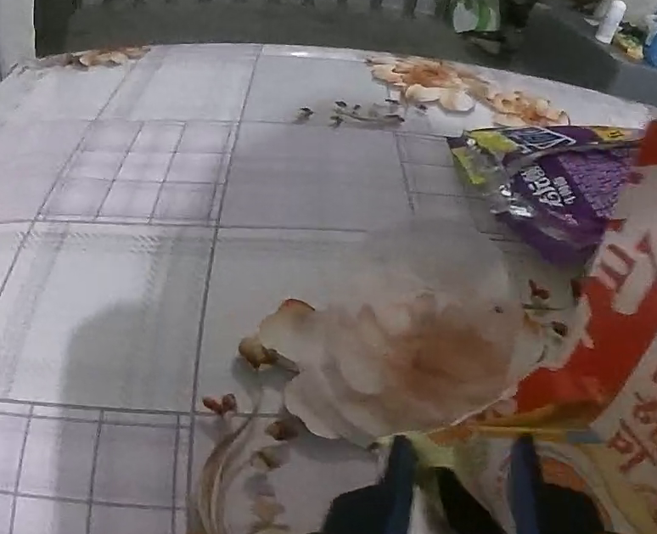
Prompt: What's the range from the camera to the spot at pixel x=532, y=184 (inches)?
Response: about 8.9 in

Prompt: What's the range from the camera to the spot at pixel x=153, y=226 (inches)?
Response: about 9.6 in

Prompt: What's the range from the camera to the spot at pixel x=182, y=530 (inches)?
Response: about 5.7 in

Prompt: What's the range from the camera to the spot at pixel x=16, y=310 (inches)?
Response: about 7.8 in

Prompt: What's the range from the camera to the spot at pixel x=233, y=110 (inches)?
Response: about 12.9 in

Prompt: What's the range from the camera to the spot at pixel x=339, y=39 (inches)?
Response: about 70.2 in

